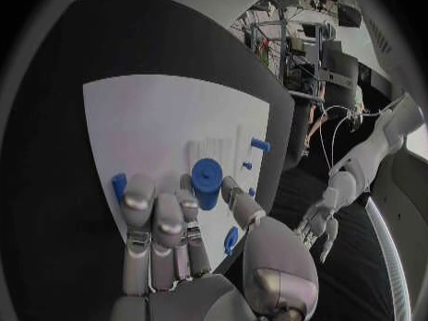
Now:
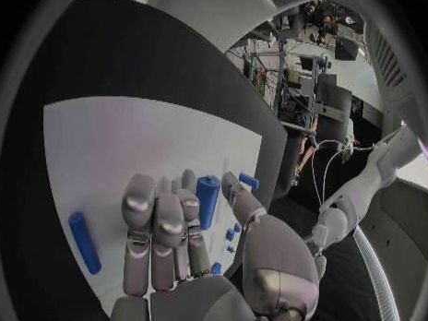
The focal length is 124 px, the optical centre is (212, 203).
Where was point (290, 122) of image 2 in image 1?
[297, 90]
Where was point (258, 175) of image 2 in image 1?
[268, 143]
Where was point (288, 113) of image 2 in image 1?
[294, 82]
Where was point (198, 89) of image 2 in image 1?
[207, 63]
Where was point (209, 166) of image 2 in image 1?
[222, 133]
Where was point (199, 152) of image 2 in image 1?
[212, 121]
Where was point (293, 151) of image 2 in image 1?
[302, 120]
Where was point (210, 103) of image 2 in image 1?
[219, 75]
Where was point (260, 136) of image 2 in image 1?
[268, 103]
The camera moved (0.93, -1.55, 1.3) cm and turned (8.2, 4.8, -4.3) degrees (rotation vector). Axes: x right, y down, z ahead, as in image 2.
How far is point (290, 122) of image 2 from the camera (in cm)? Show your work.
In image 1: (297, 90)
Lens distortion: too large to triangulate
Depth ≈ 101.1 cm
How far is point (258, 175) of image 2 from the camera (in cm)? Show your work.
In image 1: (268, 143)
Lens distortion: too large to triangulate
Depth ≈ 37.7 cm
